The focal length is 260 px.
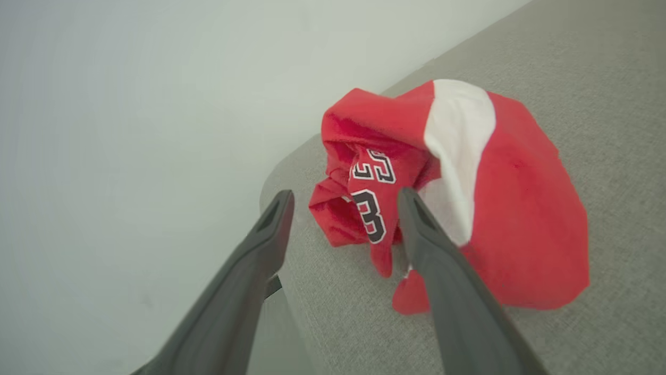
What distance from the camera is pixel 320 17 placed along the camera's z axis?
36.9 centimetres

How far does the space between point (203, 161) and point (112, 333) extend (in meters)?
0.456

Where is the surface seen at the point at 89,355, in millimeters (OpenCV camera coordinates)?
(-535, 368, 547)

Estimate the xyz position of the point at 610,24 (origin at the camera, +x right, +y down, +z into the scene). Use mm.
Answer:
(259, -152, 229)

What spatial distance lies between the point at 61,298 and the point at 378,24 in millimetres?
718

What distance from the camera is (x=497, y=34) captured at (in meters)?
0.309

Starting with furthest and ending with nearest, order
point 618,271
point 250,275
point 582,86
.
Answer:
1. point 582,86
2. point 618,271
3. point 250,275

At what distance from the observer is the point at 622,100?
0.549 feet

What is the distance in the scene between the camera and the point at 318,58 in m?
0.399

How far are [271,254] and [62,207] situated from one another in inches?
18.53

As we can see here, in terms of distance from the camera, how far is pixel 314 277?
0.187m

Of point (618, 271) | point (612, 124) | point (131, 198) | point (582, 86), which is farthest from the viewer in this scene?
point (131, 198)

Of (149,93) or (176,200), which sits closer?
(149,93)

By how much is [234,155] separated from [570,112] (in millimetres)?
415

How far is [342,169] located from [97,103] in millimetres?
353

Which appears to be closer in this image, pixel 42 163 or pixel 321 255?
pixel 321 255

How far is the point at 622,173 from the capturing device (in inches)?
5.44

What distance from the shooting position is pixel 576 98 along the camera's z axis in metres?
0.186

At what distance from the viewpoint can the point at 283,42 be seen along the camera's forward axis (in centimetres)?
36.7

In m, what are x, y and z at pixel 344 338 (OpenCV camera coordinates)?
(0.007, 0.089, 0.155)

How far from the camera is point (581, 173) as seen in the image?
14.9cm

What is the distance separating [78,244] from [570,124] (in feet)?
2.070

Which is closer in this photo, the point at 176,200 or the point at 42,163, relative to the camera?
the point at 42,163
